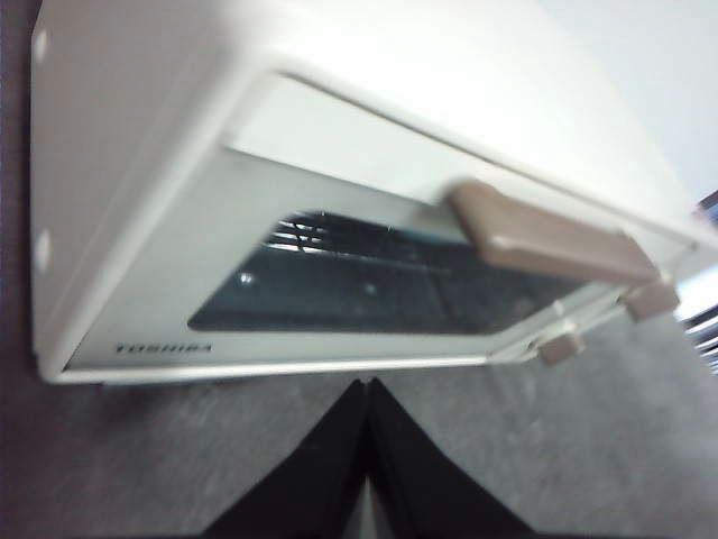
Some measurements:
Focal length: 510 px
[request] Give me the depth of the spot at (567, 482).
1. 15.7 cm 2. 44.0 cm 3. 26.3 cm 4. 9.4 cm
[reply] 2. 44.0 cm
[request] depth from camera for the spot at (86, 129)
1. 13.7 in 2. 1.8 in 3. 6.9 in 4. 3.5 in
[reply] 3. 6.9 in
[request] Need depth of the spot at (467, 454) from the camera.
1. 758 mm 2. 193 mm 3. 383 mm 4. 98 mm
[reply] 3. 383 mm
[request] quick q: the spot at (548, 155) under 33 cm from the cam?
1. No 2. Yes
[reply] 2. Yes
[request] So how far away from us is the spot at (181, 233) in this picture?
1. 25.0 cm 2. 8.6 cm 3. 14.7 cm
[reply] 3. 14.7 cm
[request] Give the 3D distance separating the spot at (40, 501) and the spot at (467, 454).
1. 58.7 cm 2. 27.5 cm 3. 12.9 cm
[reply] 2. 27.5 cm
